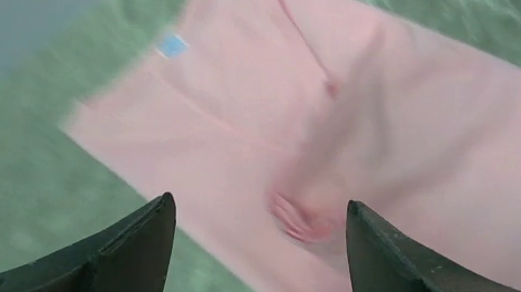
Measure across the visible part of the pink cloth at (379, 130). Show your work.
Actual span ~ 24.1 cm
Edge pixels: (248, 283), (456, 42)
Apparent span = sqrt((456 - 248)**2 + (283 - 42)**2) = 318 px
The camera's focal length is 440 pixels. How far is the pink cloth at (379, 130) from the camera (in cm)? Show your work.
Distance = focal length * actual span / apparent span = 440 * 24.1 / 318 = 33.3 cm
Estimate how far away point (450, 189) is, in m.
0.303
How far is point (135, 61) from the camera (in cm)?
40.8
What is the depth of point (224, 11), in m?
0.401
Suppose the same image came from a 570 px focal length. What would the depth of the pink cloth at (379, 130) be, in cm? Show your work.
Distance = focal length * actual span / apparent span = 570 * 24.1 / 318 = 43.2 cm
